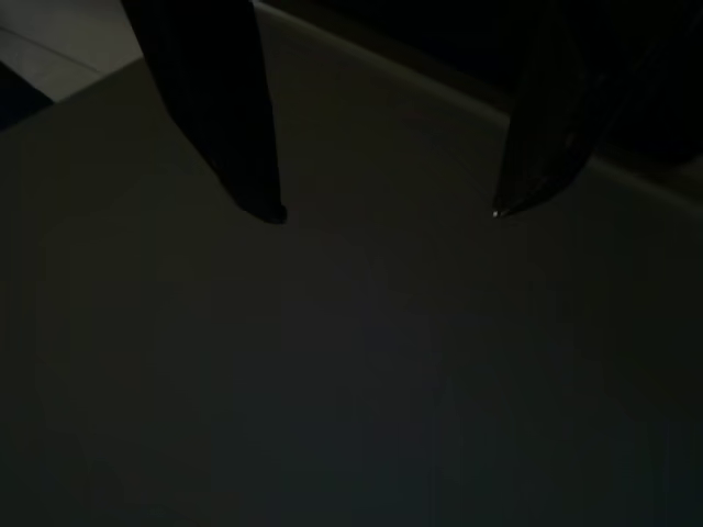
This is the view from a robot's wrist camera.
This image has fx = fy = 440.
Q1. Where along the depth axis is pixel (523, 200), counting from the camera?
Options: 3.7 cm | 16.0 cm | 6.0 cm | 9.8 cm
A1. 9.8 cm

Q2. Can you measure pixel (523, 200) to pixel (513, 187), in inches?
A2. 0.2 in

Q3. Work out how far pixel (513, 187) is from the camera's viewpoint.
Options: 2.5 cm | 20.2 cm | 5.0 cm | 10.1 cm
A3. 10.1 cm

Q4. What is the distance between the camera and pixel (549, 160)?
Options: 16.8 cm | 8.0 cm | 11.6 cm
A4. 8.0 cm

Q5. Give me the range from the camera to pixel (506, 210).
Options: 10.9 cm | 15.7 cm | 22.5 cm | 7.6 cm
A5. 10.9 cm

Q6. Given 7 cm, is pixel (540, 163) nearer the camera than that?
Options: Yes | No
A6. No

